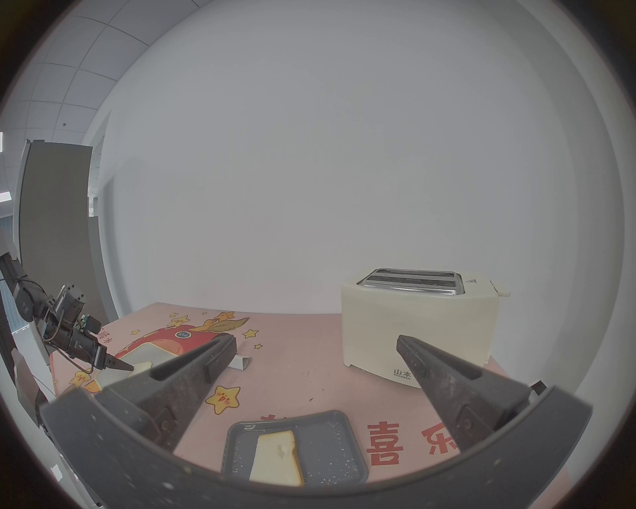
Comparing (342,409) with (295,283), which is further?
(295,283)

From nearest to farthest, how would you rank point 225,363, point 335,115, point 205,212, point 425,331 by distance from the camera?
point 225,363
point 425,331
point 335,115
point 205,212

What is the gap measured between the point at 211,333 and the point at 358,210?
20.86 inches

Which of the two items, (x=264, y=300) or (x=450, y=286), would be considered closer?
(x=450, y=286)

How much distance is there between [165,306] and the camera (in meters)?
0.604

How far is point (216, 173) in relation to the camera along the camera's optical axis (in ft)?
1.602

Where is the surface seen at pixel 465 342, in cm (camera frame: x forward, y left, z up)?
(15.1, -17.8, -10.5)

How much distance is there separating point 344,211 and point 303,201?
4.46 inches

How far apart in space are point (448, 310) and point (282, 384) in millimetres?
277

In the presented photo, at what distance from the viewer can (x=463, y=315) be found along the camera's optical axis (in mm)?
154

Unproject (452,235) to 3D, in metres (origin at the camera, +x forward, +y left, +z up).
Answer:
(0.386, -0.363, 0.052)

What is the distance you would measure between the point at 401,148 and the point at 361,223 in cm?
23.1

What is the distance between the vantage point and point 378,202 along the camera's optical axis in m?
0.416

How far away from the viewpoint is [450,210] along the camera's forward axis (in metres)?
0.378

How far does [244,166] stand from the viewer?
468mm

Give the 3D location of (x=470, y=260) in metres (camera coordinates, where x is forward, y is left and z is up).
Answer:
(0.382, -0.429, -0.017)

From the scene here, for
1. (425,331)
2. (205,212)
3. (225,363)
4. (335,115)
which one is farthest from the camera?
(205,212)

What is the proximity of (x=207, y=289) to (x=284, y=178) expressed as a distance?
47.8 centimetres

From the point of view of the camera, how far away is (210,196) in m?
0.505

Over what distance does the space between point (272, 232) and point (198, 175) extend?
0.363 meters

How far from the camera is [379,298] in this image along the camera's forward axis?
0.723ft

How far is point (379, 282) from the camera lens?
250mm
